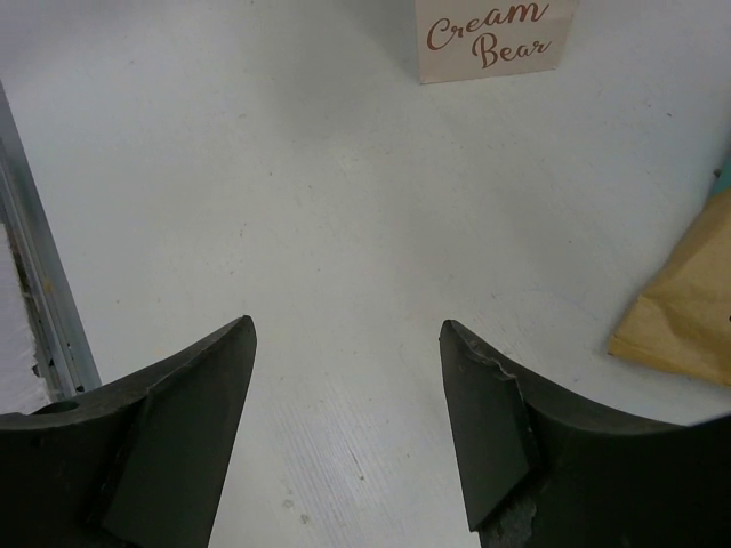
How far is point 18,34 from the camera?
471 millimetres

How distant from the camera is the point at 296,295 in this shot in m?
0.346

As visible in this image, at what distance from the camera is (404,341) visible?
32.3 cm

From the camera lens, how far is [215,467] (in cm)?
11.4

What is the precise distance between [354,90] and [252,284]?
0.187 m

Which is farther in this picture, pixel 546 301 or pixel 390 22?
pixel 390 22

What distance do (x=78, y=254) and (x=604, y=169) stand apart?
0.439 m

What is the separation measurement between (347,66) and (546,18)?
0.164 meters

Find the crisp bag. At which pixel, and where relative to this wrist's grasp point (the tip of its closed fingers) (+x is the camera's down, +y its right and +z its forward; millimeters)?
[684, 307], offset (0, 202, 122)

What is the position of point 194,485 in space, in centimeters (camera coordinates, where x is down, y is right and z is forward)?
(4.6, -3.8, 10.0)

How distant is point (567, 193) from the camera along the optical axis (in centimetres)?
33.0

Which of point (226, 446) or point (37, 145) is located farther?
point (37, 145)

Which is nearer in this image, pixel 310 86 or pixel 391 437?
pixel 391 437

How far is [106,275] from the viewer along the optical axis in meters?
0.379

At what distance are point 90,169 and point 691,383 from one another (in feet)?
1.678

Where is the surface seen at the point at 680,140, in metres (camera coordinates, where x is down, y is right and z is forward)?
(-0.103, 0.232, 0.326)

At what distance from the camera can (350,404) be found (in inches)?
12.55

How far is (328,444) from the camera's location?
31.4 centimetres
